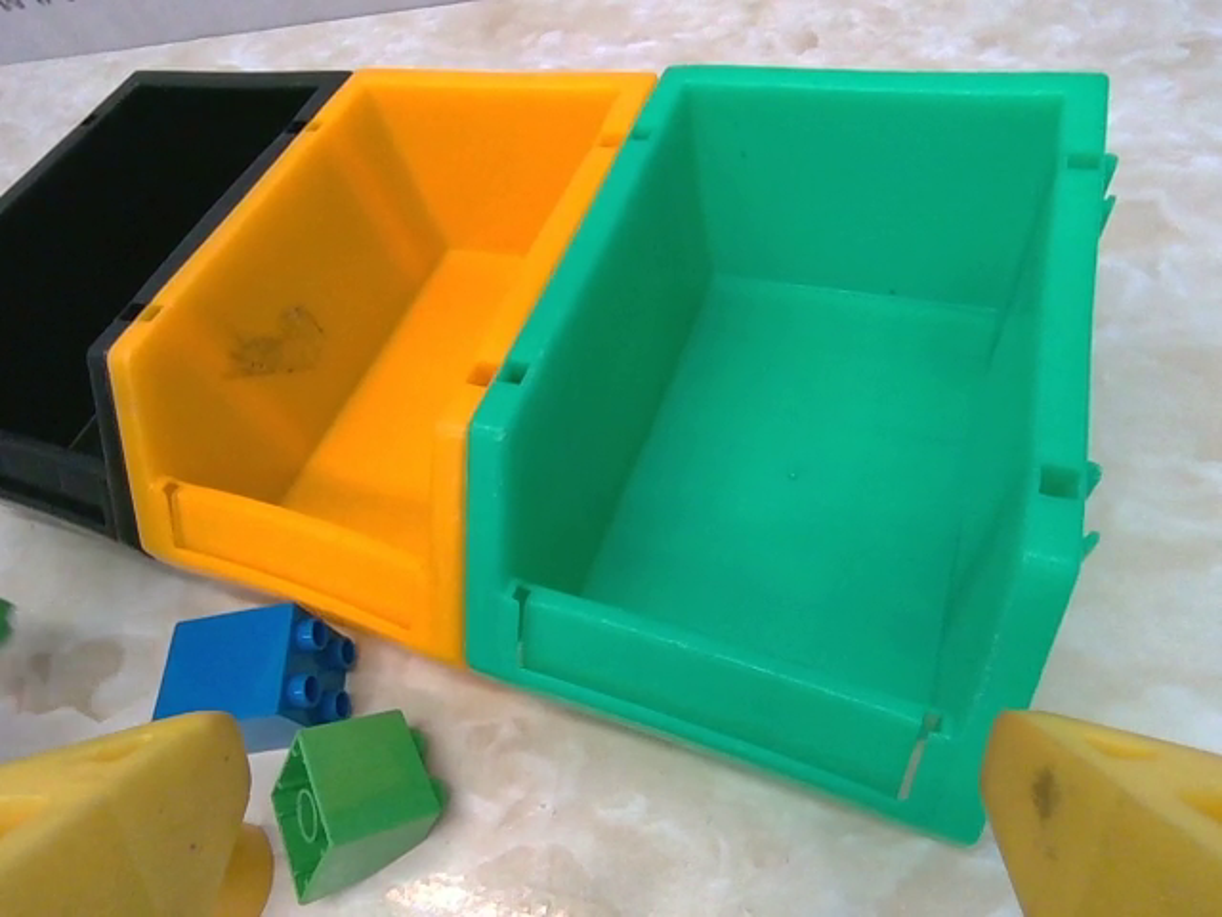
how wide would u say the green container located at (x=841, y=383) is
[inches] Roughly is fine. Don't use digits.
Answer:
Five inches.
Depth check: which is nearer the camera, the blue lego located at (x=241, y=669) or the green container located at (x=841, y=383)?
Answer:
The blue lego.
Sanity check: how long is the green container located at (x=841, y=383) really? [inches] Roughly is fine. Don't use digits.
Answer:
Seven inches.
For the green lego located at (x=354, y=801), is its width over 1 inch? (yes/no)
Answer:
Yes.
